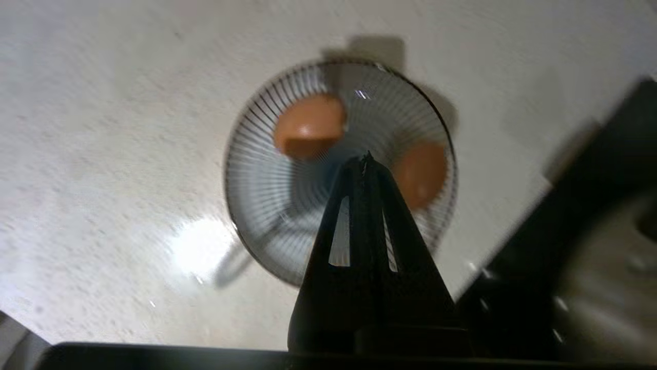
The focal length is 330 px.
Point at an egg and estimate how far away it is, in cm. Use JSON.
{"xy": [421, 166], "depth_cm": 24.1}
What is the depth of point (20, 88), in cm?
22.6
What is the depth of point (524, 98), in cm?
30.3
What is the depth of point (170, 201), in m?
0.247
